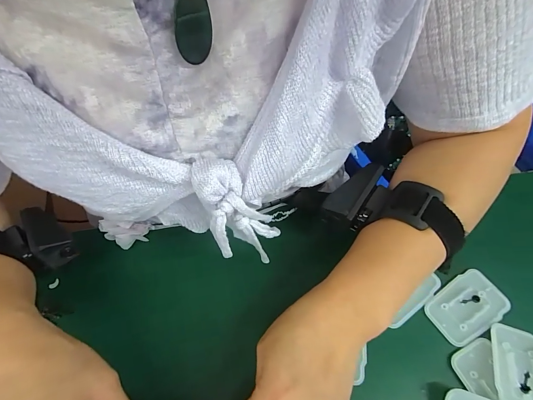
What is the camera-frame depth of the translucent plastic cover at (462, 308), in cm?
25.5
